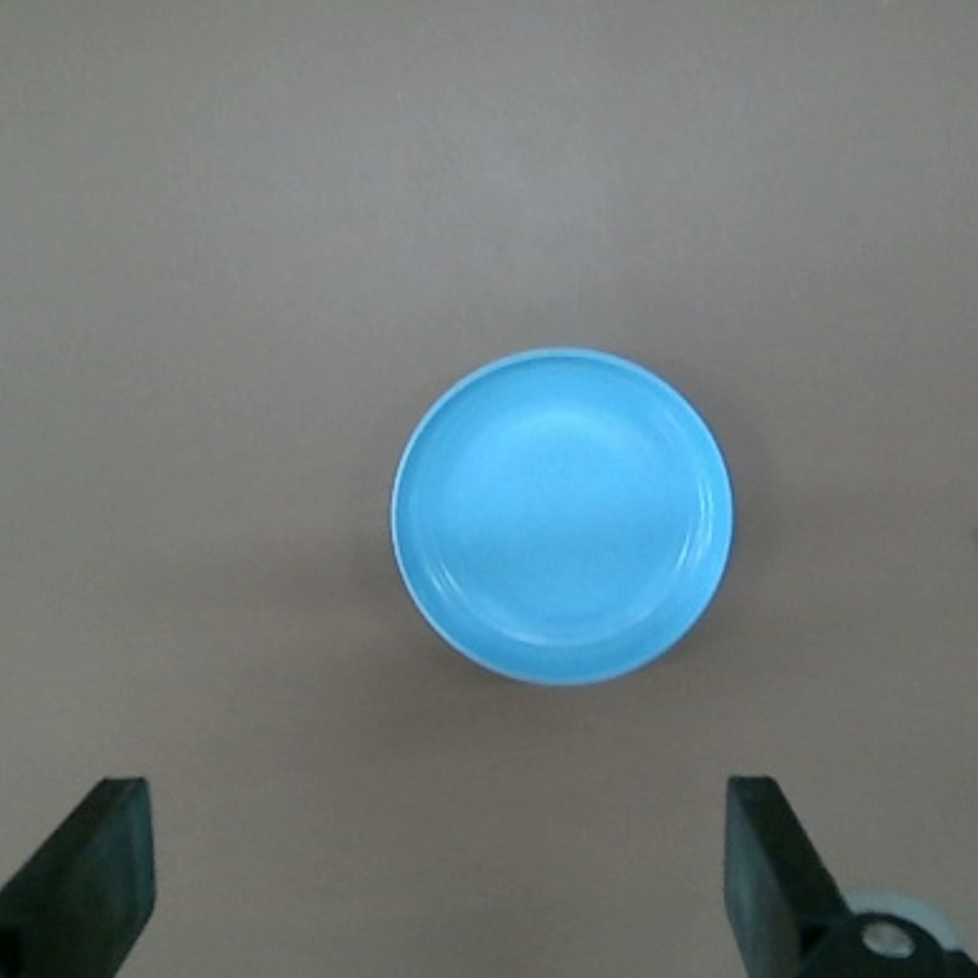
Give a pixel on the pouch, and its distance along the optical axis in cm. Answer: No pouch visible
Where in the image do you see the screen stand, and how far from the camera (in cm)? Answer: Not in this picture
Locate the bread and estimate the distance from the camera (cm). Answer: Not in frame
Locate a blue plate and estimate the distance from the camera (cm). Answer: (561,519), 58.7 cm
